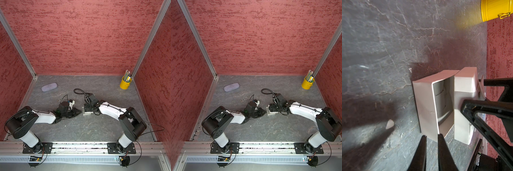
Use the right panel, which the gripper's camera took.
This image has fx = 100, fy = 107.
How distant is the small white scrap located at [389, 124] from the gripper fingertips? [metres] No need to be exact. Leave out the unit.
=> 0.05
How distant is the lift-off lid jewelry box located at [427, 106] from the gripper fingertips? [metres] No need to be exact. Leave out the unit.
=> 0.03
